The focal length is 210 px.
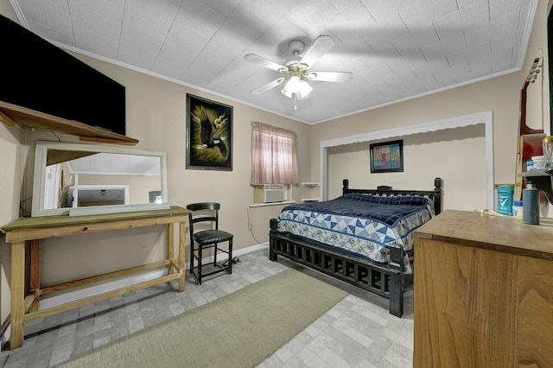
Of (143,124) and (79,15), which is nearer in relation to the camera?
(79,15)

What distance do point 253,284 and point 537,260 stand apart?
2.38m

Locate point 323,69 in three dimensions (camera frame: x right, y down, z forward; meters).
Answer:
(0.58, -1.40, 2.58)

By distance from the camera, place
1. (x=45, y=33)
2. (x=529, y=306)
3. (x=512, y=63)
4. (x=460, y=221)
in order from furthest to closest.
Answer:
(x=512, y=63), (x=45, y=33), (x=460, y=221), (x=529, y=306)

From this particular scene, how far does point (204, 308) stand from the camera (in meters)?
2.06

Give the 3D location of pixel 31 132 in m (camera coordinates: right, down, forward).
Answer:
(-2.33, -0.49, 2.00)

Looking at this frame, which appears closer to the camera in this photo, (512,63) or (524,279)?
(524,279)

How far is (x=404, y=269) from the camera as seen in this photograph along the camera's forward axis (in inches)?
77.7

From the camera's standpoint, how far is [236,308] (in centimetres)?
206

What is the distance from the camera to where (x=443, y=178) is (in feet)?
11.4

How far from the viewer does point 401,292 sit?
1925mm

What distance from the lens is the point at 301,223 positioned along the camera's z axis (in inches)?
115

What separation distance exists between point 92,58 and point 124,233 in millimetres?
1981

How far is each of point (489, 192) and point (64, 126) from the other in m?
4.82

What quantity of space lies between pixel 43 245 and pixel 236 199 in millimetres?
2227

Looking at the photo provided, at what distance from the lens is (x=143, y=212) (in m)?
2.25

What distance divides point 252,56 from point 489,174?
3.27 meters

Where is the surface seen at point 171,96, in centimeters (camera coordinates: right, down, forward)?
(-142, -119, 286)

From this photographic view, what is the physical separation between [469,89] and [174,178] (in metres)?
4.26

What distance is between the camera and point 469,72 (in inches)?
106

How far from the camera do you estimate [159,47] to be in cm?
218

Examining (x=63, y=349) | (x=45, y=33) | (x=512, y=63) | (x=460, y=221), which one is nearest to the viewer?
(x=460, y=221)

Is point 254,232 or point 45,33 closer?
point 45,33
